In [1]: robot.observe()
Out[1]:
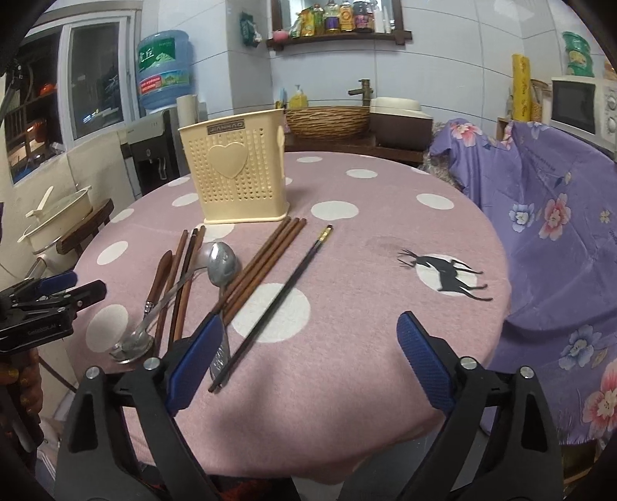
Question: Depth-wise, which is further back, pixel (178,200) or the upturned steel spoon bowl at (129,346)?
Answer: Pixel (178,200)

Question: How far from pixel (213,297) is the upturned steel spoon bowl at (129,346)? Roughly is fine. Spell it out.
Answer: Ten centimetres

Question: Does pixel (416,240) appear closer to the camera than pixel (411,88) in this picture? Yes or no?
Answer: Yes

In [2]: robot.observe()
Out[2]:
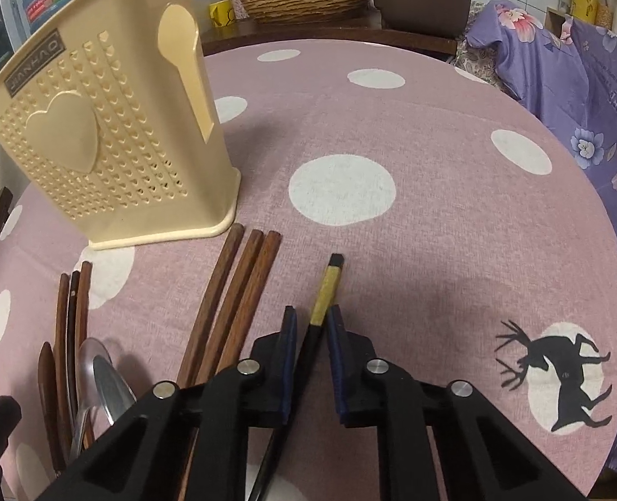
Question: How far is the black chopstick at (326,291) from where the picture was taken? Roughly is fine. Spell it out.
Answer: Fourteen centimetres

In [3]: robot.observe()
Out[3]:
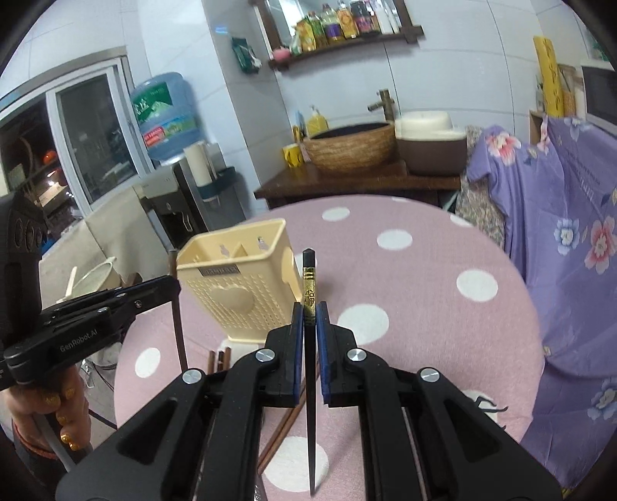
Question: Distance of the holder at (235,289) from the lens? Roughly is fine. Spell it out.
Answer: Twenty-five centimetres

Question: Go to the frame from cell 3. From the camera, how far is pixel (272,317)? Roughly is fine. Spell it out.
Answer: Twenty-eight centimetres

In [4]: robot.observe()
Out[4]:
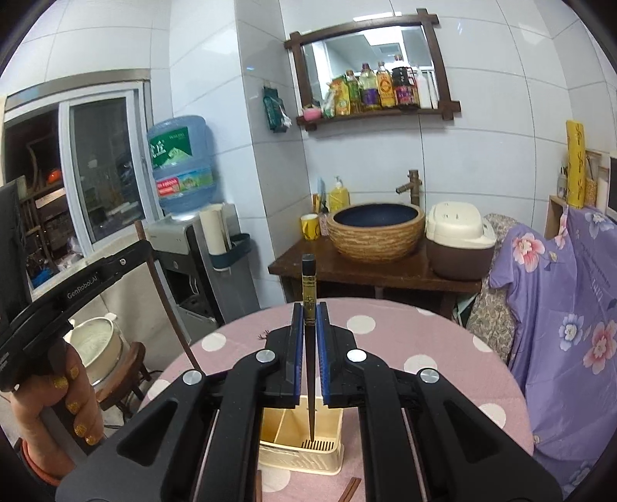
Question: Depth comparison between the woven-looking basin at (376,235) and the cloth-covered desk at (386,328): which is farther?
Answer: The woven-looking basin

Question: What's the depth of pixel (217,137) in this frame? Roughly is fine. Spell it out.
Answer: Eighty-seven centimetres

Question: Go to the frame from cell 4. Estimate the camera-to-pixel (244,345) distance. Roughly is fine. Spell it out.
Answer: Fifty-three centimetres

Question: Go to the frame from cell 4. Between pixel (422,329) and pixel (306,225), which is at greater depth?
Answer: Pixel (306,225)

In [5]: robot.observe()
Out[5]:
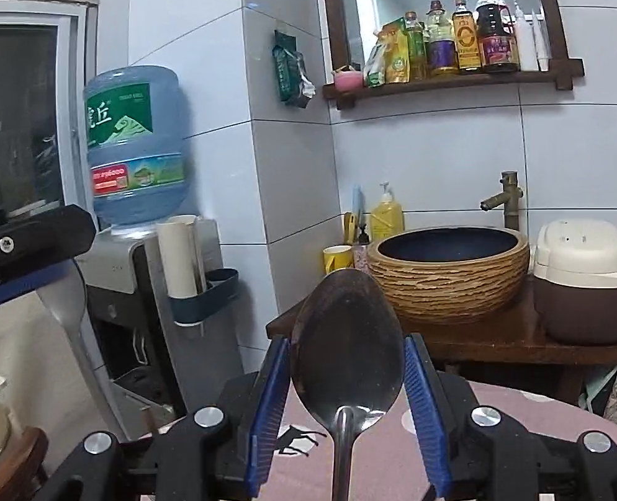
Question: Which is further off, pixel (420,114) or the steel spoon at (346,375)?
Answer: Pixel (420,114)

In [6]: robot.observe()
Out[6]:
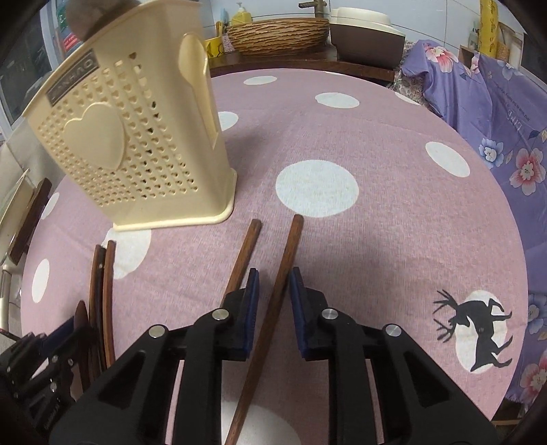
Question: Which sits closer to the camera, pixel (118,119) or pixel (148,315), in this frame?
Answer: Pixel (118,119)

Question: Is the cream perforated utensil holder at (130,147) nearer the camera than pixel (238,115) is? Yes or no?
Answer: Yes

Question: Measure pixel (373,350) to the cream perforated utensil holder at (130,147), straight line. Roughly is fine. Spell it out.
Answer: Sixteen centimetres

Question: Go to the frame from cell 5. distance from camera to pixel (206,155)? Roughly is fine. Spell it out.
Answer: Ninety-five centimetres

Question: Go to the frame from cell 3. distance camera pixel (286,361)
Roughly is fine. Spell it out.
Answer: Eight centimetres

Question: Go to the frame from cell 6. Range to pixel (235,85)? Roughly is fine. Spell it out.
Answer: Thirty-seven centimetres

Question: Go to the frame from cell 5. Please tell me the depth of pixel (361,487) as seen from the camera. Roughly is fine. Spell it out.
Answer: Thirty-eight centimetres

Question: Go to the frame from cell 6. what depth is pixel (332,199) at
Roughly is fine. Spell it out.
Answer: Sixteen centimetres

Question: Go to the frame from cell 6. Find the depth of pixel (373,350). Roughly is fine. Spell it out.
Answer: Six centimetres

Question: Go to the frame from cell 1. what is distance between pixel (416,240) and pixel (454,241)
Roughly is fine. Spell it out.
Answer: Six centimetres

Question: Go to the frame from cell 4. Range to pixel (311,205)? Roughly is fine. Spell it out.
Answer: One hundred twenty-five centimetres

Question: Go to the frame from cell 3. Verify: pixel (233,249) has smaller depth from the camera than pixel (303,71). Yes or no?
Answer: Yes

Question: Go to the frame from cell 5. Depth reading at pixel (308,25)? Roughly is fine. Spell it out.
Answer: One hundred five centimetres

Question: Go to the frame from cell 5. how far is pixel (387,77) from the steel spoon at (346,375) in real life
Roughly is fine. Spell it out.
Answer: One hundred three centimetres

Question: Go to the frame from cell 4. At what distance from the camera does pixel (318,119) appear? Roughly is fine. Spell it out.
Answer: Ninety-eight centimetres

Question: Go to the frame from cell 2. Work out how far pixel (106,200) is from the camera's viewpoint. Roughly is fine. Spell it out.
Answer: Fourteen centimetres

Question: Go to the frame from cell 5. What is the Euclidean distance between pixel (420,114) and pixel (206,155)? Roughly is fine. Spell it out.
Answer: Sixty-two centimetres

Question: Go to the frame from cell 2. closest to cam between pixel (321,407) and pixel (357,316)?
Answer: Pixel (321,407)

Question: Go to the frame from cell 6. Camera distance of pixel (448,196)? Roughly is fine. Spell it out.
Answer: Fifteen centimetres

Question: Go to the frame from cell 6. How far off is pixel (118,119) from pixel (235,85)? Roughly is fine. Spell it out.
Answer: Thirty-eight centimetres

